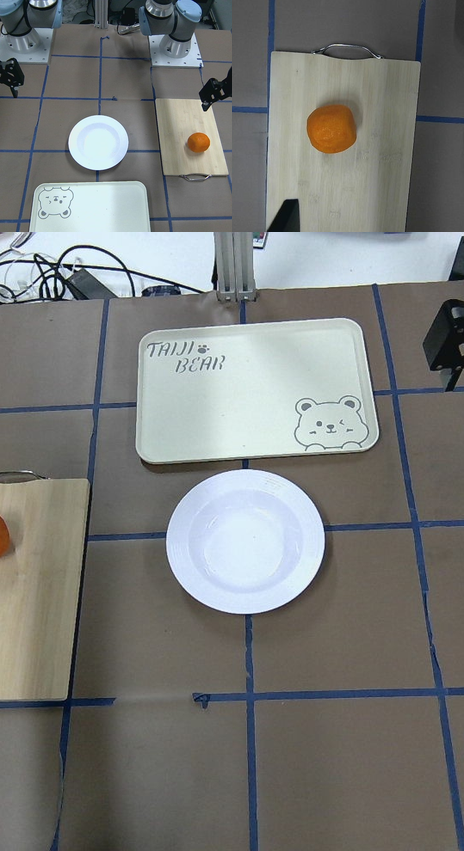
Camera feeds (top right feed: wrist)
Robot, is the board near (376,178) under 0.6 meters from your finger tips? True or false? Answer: true
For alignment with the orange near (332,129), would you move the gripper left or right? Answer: left
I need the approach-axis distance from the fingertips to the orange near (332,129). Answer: 0.239 meters
